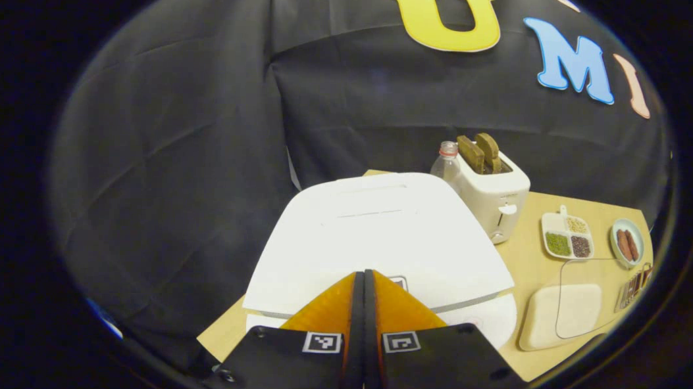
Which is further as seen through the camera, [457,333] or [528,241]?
[528,241]

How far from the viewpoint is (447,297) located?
5.07 inches

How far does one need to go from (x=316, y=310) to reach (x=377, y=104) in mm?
684

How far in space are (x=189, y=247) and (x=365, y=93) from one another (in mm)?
852

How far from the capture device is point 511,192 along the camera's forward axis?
28.6cm

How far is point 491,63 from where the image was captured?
386 mm

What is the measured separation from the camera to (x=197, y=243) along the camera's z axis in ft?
1.914

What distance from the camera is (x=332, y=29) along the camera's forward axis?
0.522m

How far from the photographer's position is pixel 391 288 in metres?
0.121

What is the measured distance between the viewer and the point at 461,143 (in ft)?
1.381

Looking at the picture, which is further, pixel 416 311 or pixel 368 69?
pixel 368 69

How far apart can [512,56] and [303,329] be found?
773 mm

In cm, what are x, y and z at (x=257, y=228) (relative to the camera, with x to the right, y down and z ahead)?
(-36.4, 16.2, 79.6)

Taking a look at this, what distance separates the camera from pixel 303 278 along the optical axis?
173mm

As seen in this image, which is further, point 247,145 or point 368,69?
point 247,145

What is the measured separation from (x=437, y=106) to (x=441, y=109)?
1.7 centimetres

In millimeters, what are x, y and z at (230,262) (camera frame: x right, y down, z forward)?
(-463, 308, 704)
